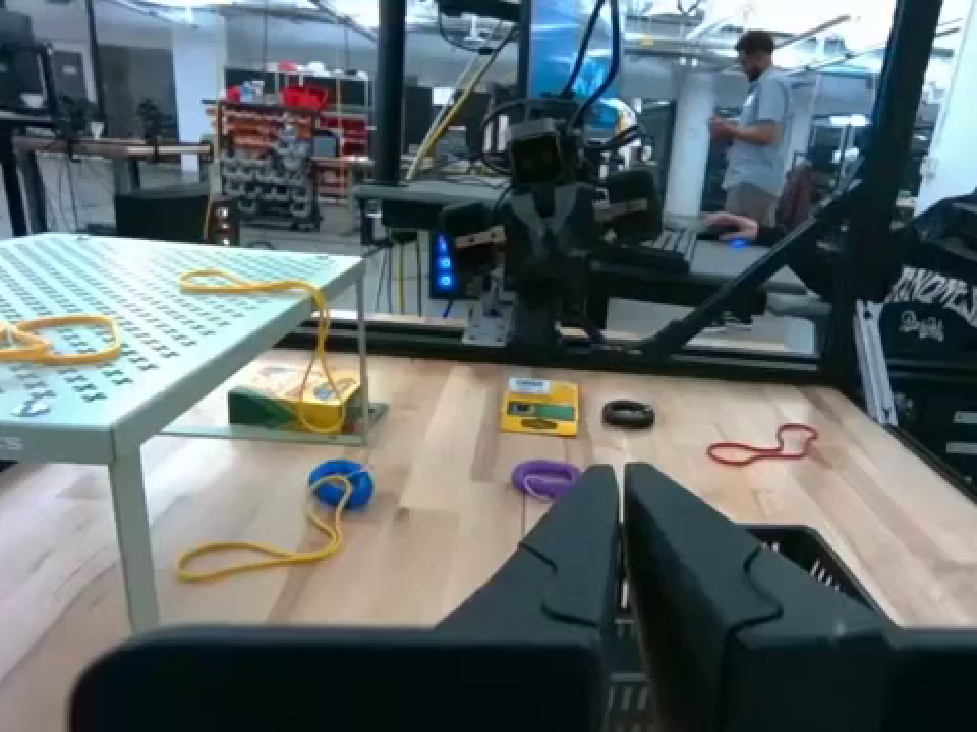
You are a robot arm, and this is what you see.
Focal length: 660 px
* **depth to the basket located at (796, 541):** 37 cm.
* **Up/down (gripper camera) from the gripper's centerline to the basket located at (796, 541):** Down.
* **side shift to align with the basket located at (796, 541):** 12 cm right.
